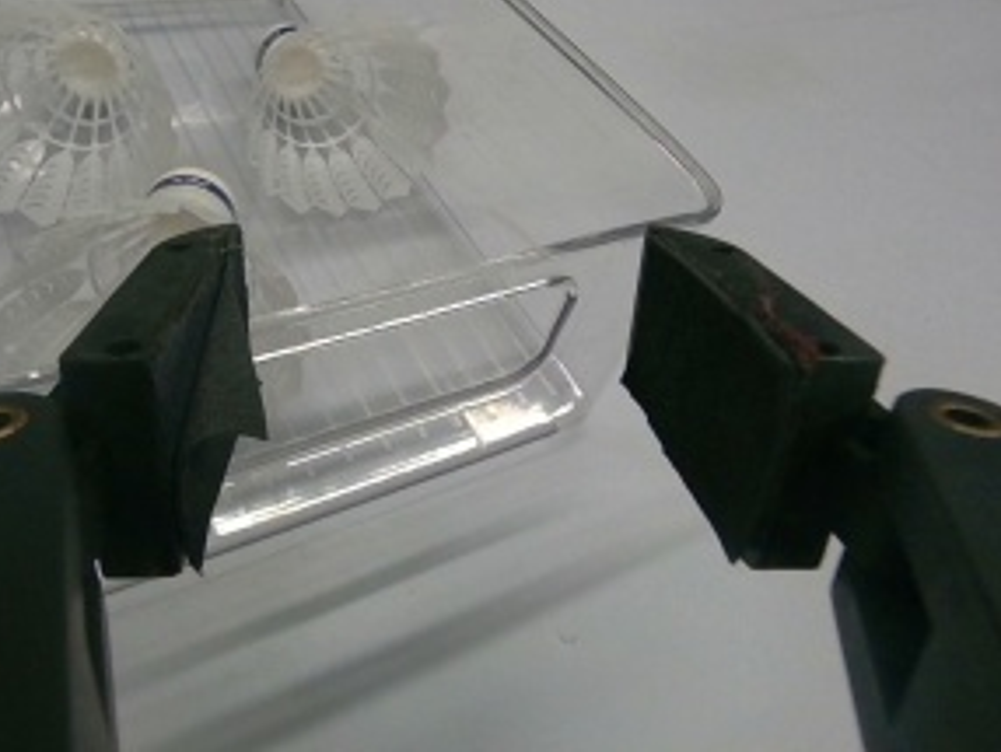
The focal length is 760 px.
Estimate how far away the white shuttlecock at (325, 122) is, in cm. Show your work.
Real span ≈ 6.5 cm
Endpoints: (253, 122), (446, 122)
Span in the image = 446 − 253 = 193 px
Depth = focal length × real span ÷ span in the image = 760 × 6.5 ÷ 193 = 25.6 cm
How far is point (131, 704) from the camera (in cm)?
14.5
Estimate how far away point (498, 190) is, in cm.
27.6
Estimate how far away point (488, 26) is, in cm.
36.0
